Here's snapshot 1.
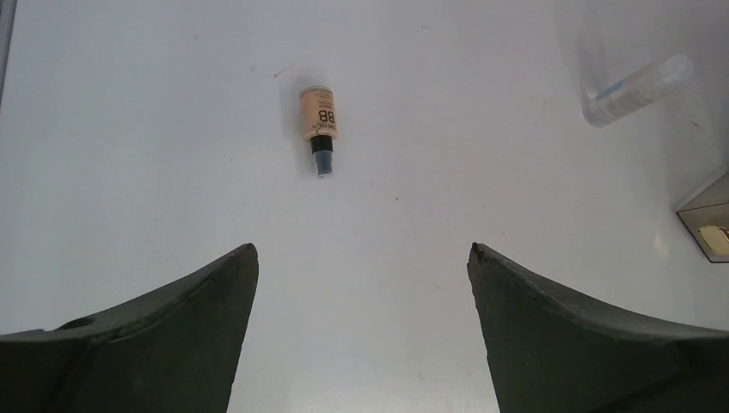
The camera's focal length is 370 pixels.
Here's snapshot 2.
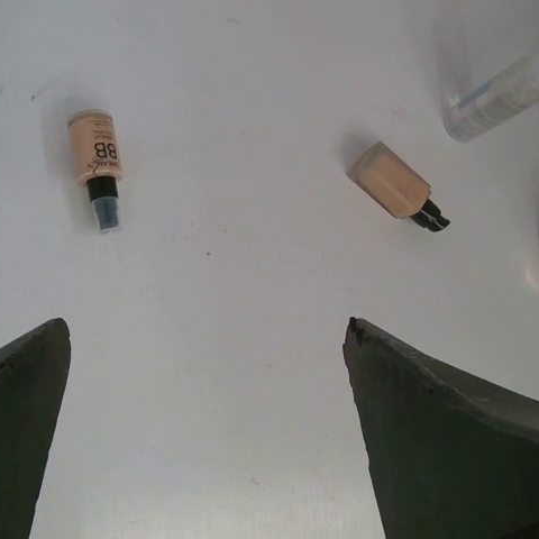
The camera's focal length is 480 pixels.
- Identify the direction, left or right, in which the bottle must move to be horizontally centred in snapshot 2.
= left
